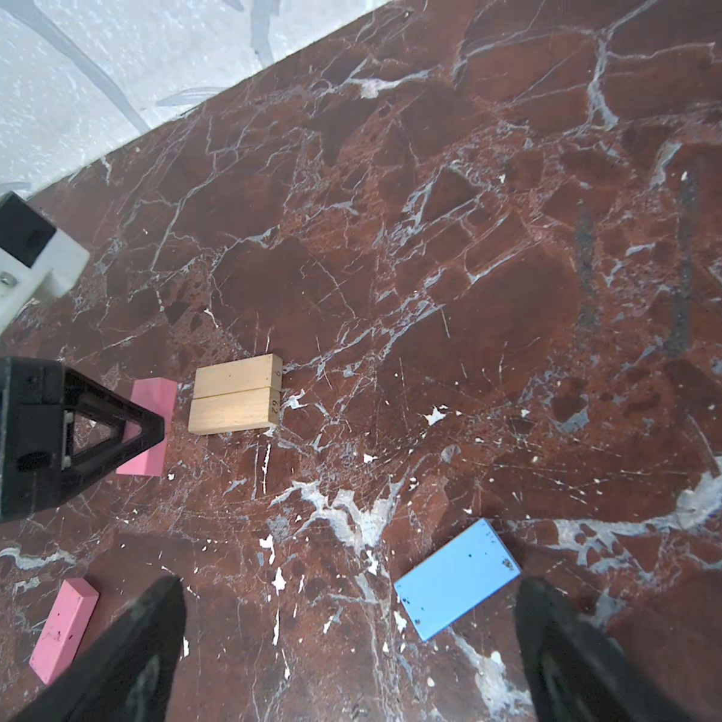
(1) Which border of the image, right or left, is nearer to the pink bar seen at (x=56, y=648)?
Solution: Left
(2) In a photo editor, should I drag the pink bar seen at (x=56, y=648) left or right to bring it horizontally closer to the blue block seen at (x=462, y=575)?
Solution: Right
